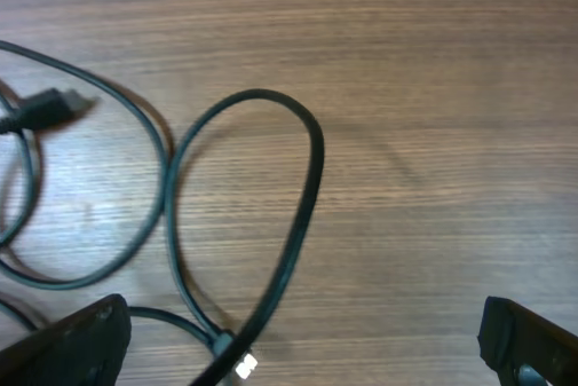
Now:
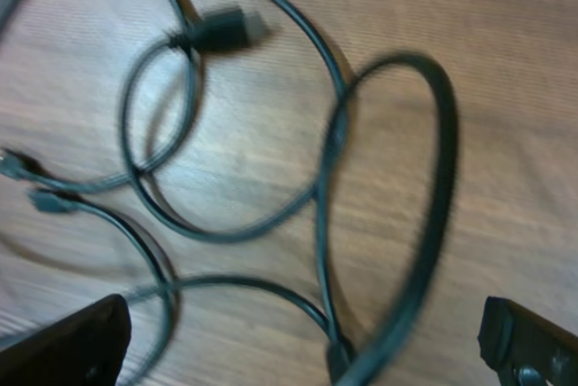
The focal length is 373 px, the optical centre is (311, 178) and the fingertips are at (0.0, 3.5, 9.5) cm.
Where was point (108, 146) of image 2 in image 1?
out of view
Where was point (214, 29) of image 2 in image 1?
[33, 108]
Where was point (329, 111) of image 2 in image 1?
[158, 153]
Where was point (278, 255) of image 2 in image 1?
[138, 281]
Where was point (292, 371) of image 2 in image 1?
[176, 375]
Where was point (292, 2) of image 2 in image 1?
[100, 77]
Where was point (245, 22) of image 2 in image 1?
[63, 98]
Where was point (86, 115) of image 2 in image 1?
out of view
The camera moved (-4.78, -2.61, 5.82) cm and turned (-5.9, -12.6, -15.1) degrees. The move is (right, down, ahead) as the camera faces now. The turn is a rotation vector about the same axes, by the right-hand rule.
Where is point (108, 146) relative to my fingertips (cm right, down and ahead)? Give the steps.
In image 1: out of view, so can't triangulate
Depth by eye: about 22.4 cm
Right of the camera = (x - centre x) * depth / focal length = (108 - 311) * 22.4 / 373 = -12.2 cm
Down from the camera = (y - centre y) * depth / focal length = (146 - 178) * 22.4 / 373 = -1.9 cm
From the fingertips = (right, down, depth) - fingertips = (-12.2, -1.9, 22.4) - (0.0, 3.5, 9.5) = (-12.2, -5.4, 12.9) cm
Would the fingertips close on that exact spot? no
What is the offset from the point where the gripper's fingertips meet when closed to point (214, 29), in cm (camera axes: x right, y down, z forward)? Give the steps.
In image 1: (33, 108)
Lens distortion: small
Without the rotation = (33, 108) rotated by (5.9, 12.6, 15.1) degrees = (166, 24)
Disparity in x = 166 - 214 = -48 px
Pixels from centre = 166 - 311 = -145 px
Depth = (focal length * move right - pixels from centre * move ahead) / disparity = (373 * (-4.78) - (-145) * 5.82) / (-48) = (-1782.94 - (-843.9)) / (-48) = -939.04 / (-48) = 19.6 cm
Right of the camera = (x - centre x) * depth / focal length = (214 - 311) * 19.6 / 373 = -5.1 cm
Down from the camera = (y - centre y) * depth / focal length = (29 - 178) * 19.6 / 373 = -7.8 cm
From the fingertips = (right, down, depth) - fingertips = (-5.1, -7.8, 19.6) - (0.0, 3.5, 9.5) = (-5.1, -11.3, 10.1) cm
Would the fingertips close on that exact spot? no
